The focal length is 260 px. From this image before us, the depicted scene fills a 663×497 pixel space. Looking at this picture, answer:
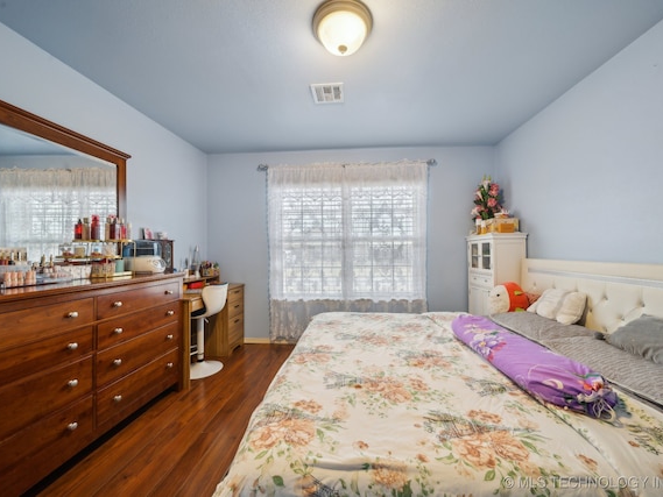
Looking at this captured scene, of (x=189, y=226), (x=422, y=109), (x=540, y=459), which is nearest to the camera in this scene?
(x=540, y=459)

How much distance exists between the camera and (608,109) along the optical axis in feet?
5.69

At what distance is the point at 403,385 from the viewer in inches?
46.7

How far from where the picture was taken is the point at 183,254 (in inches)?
125

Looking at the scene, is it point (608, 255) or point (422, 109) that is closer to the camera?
point (608, 255)

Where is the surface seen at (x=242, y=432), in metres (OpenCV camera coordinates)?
(-0.60, 1.26, 1.78)

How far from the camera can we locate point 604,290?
171 centimetres

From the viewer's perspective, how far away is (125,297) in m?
1.82

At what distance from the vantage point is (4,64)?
5.27 feet

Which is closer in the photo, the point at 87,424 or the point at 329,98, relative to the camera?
the point at 87,424

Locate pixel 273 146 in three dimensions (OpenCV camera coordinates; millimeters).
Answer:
(-734, -1326, 3335)

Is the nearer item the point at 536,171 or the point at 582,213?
the point at 582,213

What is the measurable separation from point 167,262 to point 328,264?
1790mm

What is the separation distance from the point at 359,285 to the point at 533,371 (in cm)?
235

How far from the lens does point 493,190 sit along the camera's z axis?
2.95 m

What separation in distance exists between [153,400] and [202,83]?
2.60 m

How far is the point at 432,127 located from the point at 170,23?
240cm

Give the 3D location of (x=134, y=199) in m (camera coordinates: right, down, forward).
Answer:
(-1.84, -0.46, 2.49)

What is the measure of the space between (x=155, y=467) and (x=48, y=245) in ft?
5.29

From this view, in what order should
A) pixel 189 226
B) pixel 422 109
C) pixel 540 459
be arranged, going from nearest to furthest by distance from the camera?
pixel 540 459, pixel 422 109, pixel 189 226

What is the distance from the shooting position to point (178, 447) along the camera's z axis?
5.43 feet

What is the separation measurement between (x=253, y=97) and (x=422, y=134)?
187 cm

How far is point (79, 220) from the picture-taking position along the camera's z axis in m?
2.01
